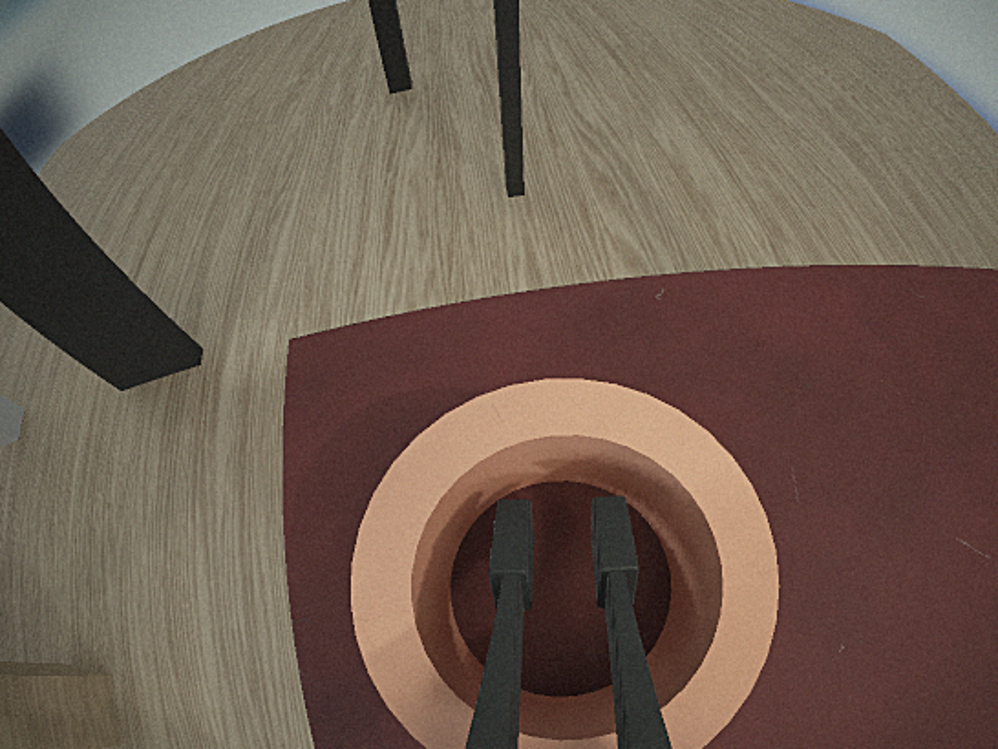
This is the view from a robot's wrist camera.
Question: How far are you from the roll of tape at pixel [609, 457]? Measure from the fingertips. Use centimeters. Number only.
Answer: 2.2

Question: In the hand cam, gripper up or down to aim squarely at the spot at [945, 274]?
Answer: up

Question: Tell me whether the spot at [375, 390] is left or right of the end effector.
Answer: left

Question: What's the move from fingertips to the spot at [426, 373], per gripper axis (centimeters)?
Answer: left 5.2 / up 1.2 / forward 6.8

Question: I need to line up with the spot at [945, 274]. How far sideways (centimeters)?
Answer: right 25.9

